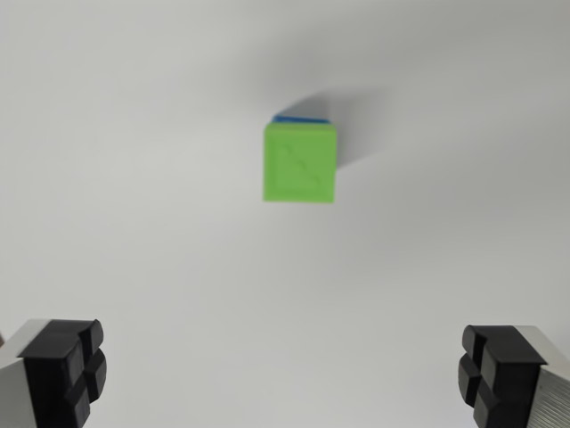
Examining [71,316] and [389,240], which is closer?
[389,240]

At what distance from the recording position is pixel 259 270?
477mm

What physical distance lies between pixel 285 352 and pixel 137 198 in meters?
0.232

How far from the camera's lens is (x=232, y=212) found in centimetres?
45.9

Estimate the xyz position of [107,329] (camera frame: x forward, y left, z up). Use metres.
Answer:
(0.502, 0.205, -0.126)

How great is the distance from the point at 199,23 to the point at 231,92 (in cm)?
6.4

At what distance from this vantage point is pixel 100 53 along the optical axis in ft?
1.364

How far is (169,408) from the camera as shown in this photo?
533 mm

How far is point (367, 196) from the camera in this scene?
17.72 inches

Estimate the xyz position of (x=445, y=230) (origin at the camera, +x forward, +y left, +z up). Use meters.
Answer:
(0.459, -0.156, -0.015)

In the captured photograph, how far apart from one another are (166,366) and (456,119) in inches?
15.96

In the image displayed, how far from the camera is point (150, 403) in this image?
531 mm

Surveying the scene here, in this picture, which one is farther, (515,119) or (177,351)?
(177,351)

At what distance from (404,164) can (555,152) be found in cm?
14.2

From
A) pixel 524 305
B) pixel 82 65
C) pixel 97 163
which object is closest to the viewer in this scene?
pixel 82 65

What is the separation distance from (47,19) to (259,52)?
0.631 ft

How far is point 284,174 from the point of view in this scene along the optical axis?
1.103 feet

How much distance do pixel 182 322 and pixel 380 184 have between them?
261mm

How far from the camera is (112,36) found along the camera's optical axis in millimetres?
411

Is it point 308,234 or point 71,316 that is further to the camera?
point 71,316

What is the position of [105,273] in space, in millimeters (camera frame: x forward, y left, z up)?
(482, 199, -61)

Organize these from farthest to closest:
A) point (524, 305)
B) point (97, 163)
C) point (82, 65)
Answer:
point (524, 305) > point (97, 163) > point (82, 65)

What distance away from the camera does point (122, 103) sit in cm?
42.9
